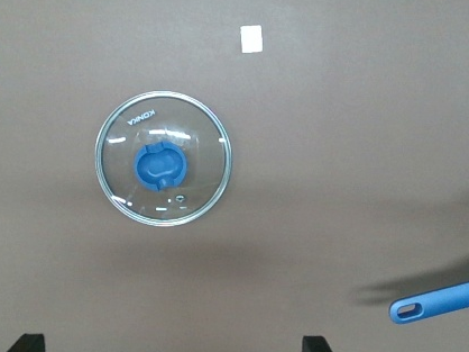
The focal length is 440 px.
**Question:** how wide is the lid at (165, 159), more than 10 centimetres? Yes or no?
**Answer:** yes

